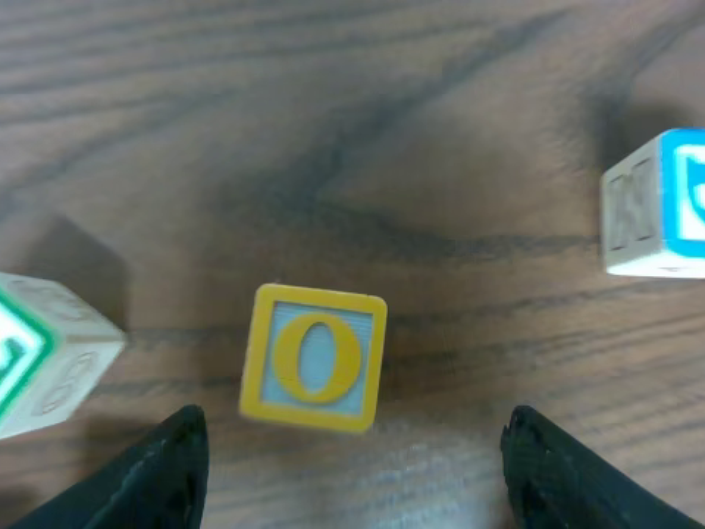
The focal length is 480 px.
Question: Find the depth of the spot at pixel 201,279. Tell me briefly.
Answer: Roughly 14.1 centimeters.

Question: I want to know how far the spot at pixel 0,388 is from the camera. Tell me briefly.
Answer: I'd say 10.7 centimeters.

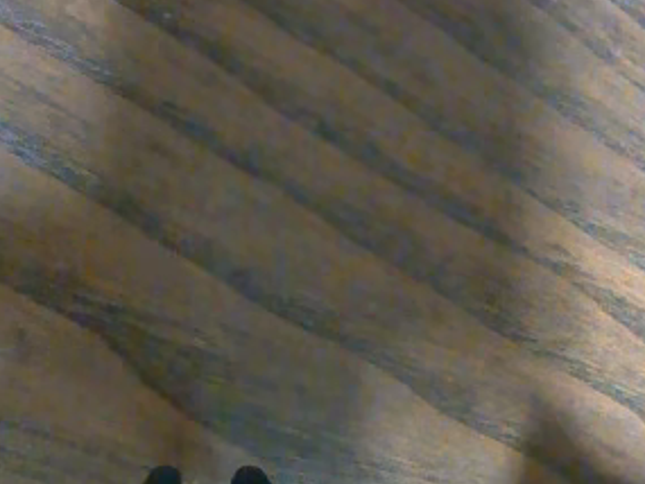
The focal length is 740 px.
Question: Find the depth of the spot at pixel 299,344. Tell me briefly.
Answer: Roughly 10.5 centimeters.

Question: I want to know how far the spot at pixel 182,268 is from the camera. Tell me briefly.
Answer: I'd say 9.7 centimeters.

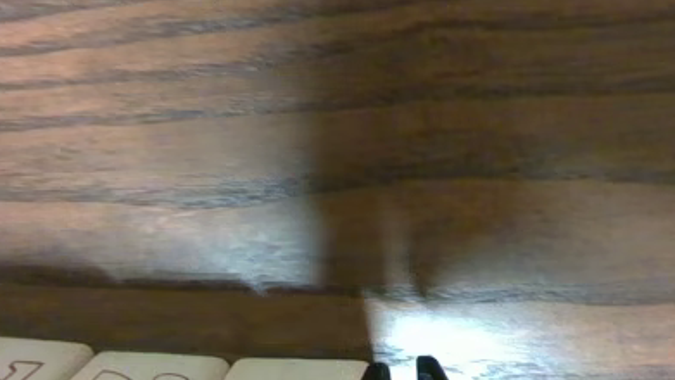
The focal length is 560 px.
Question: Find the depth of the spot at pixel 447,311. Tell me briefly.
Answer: Roughly 10.9 centimeters.

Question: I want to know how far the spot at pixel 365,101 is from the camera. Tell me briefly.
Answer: I'd say 10.3 centimeters.

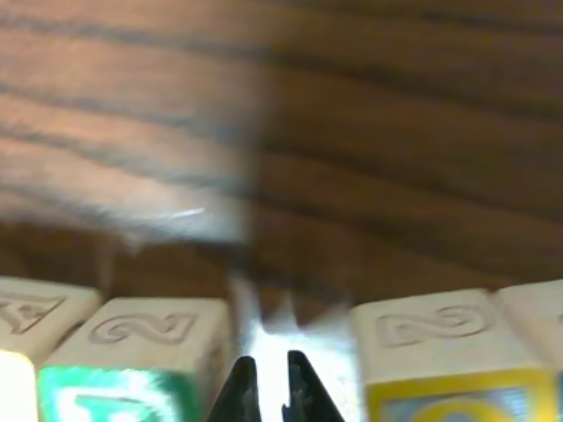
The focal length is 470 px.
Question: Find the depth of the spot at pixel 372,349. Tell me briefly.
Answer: Roughly 8.5 centimeters.

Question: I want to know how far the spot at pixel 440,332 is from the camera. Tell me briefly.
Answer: I'd say 8.7 centimeters.

